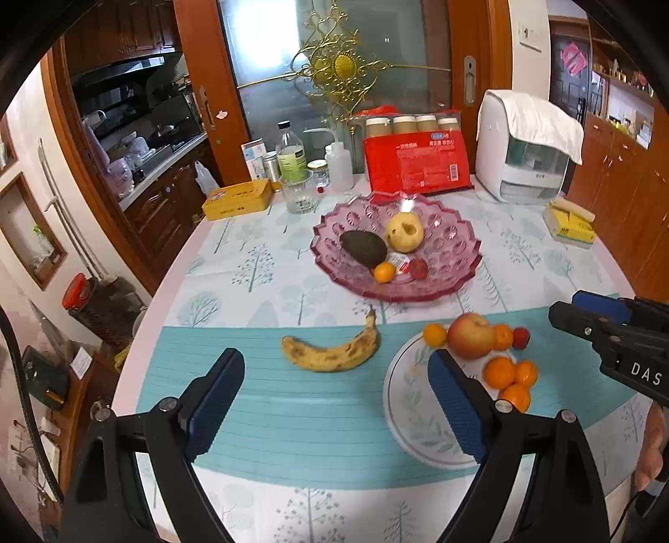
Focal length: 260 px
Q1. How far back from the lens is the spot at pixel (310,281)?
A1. about 441 mm

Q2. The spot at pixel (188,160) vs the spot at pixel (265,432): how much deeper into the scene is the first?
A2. about 1206 mm

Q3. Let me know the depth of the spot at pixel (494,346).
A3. about 295 mm

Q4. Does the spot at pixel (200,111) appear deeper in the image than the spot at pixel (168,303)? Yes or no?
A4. yes

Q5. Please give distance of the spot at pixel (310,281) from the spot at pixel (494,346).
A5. about 310 mm

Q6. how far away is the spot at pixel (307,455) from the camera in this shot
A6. about 255 mm

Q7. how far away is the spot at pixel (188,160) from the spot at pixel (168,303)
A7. about 1559 mm

